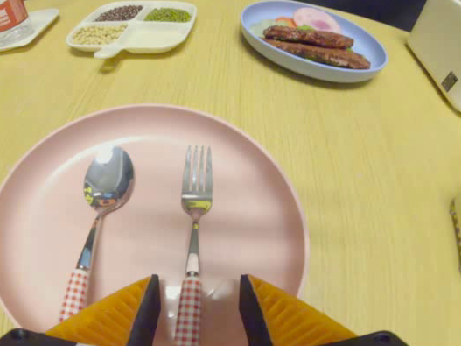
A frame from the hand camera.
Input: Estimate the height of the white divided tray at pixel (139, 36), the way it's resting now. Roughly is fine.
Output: It stands 2 cm high.
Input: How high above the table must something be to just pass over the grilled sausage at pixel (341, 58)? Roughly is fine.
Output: It reaches 4 cm.
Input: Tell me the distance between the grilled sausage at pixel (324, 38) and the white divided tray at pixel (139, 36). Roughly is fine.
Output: Close to 22 cm.
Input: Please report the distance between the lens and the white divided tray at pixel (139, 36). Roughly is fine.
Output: The camera is 30 cm from the white divided tray at pixel (139, 36).
